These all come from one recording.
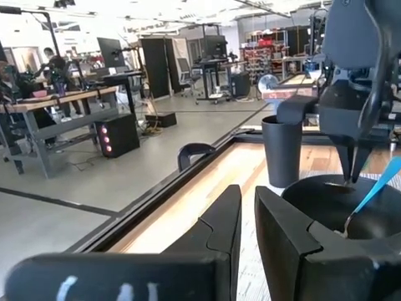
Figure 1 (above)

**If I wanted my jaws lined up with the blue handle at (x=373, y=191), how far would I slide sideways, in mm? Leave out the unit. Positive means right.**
178

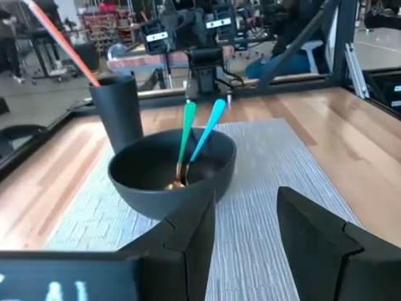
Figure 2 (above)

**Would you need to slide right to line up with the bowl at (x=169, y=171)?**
No

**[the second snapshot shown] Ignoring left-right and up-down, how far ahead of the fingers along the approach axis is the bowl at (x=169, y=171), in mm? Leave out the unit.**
262

